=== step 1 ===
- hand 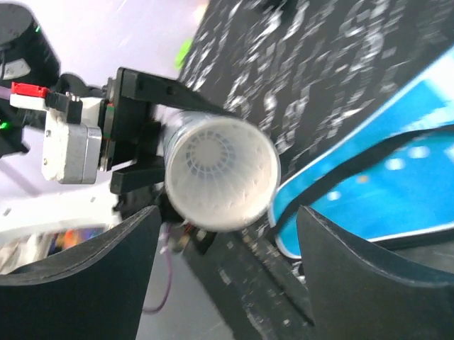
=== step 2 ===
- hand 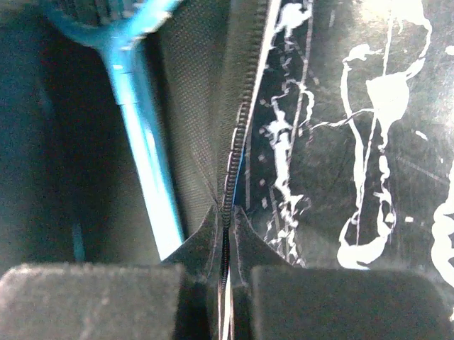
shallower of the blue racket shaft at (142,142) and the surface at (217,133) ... the surface at (217,133)
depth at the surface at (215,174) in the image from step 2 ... 14.3 cm
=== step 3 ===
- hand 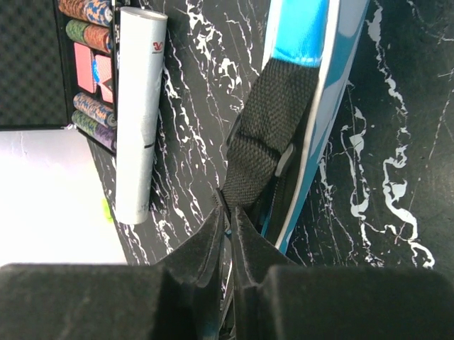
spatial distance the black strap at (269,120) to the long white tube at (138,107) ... 41.5 cm
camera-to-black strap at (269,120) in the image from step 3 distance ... 13.0 cm
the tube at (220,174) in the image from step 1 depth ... 20.2 cm
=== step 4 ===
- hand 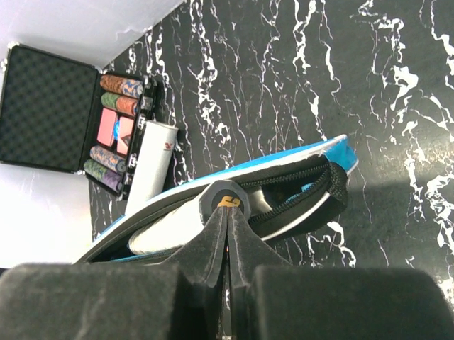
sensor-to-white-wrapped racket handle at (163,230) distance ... 21.9 cm
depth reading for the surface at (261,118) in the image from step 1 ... 49.6 cm
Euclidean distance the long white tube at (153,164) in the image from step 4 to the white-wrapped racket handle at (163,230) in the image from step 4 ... 44.2 cm
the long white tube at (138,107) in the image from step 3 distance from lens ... 50.3 cm
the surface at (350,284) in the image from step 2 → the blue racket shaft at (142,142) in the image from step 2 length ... 14.4 cm
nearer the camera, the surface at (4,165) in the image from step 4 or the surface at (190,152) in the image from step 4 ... the surface at (190,152) in the image from step 4
